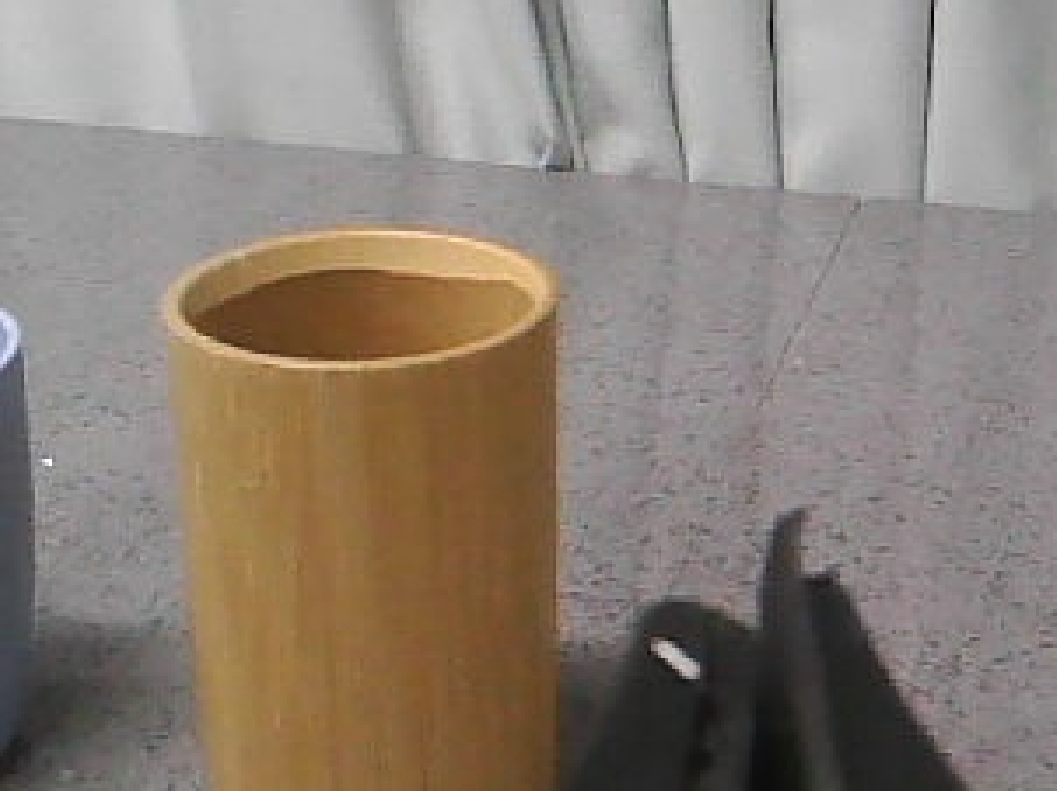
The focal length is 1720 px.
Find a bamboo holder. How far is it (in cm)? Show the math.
Pixel: (365, 372)
Edges: (190, 572), (554, 572)
Apparent size = 554 − 190 = 364 px
Actual size ≈ 7.6 cm
Distance from the camera = focal length × actual size ÷ apparent size = 1720 × 7.6 ÷ 364 = 35.9 cm
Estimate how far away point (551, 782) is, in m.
0.40
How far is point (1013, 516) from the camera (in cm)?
54.7
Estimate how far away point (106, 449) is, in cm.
57.9
